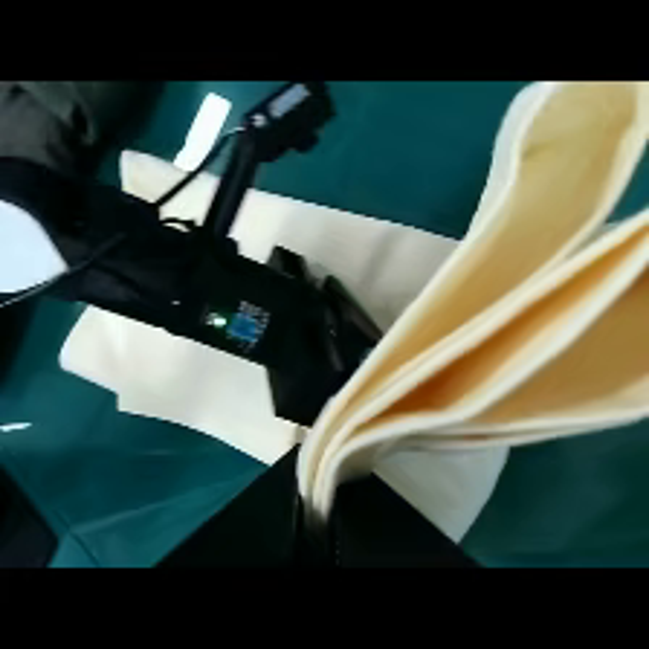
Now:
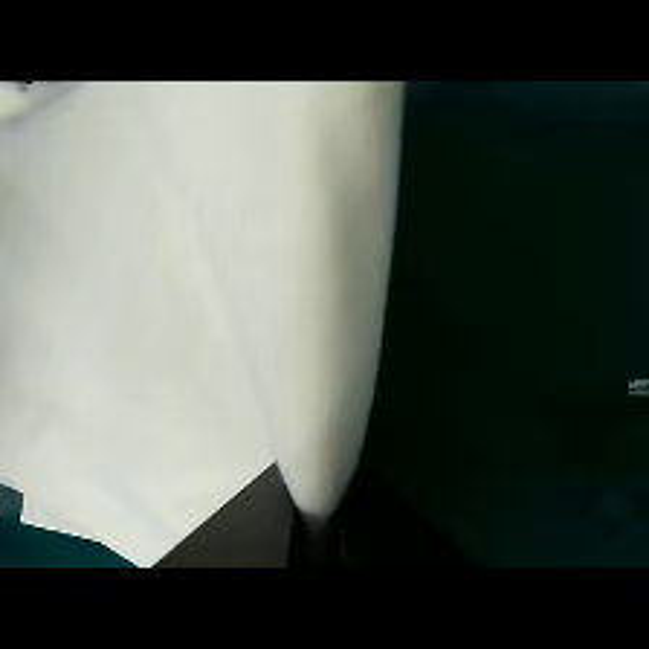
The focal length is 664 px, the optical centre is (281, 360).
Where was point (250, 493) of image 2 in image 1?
on the gripper
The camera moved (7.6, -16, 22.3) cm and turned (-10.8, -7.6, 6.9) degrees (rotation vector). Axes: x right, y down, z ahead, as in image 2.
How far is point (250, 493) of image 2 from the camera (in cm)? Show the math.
In image 1: it moves with the camera, so can't triangulate
Depth ~ 13.4 cm
